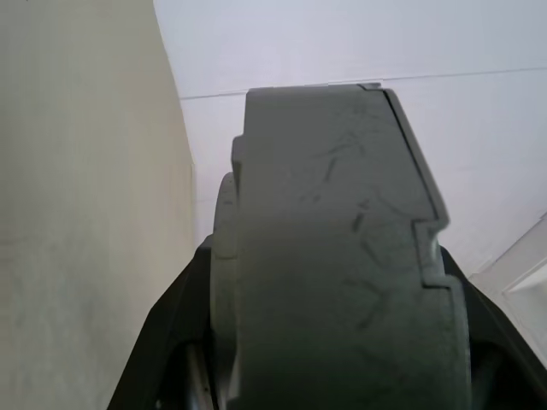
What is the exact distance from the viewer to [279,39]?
584 millimetres

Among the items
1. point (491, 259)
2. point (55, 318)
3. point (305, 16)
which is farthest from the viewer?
point (491, 259)

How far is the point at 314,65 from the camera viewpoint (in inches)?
24.06

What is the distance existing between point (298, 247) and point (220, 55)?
23.99 inches

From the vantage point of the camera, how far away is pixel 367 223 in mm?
61

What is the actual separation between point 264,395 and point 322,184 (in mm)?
38

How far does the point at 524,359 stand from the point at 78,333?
0.645ft

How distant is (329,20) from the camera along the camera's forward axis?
0.54 metres

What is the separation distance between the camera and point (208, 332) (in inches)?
2.51

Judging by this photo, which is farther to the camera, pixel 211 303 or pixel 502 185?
pixel 502 185

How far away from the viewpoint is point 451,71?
61.5 centimetres

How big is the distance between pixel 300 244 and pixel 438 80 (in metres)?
0.68

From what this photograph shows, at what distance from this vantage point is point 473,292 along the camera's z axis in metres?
0.07

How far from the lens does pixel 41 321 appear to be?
15.1cm

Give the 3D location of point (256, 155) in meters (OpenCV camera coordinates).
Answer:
(-0.003, -0.010, 0.068)

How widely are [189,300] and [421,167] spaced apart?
0.175ft

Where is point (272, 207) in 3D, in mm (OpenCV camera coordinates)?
(0, 0, 63)

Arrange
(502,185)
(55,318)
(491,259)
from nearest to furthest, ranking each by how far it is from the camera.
1. (55,318)
2. (502,185)
3. (491,259)

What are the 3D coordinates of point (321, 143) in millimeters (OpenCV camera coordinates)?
(10, -13, 69)

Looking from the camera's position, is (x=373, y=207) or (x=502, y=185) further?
(x=502, y=185)

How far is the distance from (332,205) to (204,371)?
3.9cm

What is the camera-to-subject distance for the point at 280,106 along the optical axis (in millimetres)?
77

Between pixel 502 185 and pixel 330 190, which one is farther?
pixel 502 185
